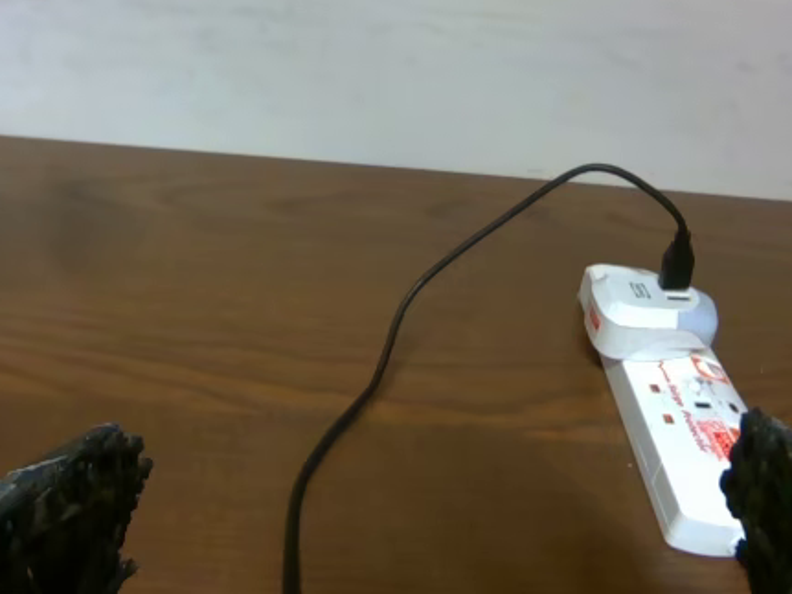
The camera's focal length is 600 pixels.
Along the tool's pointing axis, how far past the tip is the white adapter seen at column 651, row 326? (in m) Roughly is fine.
0.21m
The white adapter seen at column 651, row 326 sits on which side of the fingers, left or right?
right
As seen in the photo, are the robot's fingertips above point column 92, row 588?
yes
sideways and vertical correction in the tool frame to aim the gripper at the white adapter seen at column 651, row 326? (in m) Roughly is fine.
right: 0.13m and down: 0.10m
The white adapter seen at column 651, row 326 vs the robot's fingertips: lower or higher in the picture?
higher
